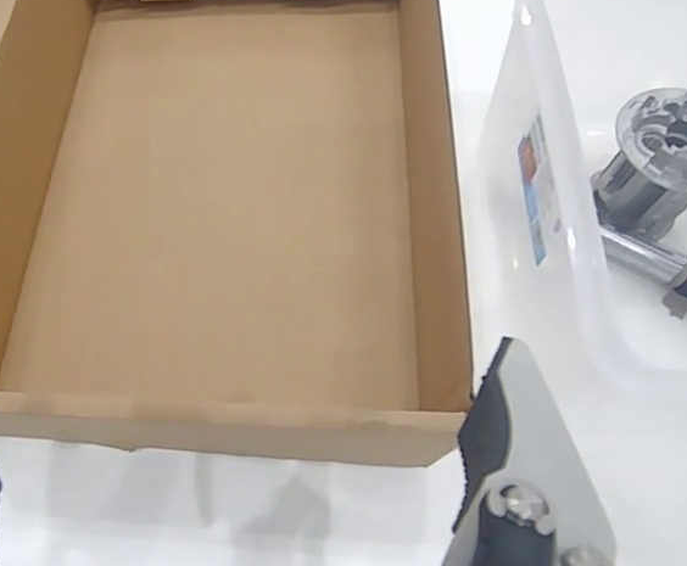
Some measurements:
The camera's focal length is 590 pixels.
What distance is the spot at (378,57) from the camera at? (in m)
~0.381 m
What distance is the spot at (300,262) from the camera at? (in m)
~0.310 m
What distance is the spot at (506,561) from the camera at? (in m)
~0.083 m
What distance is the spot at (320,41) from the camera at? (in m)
~0.383 m
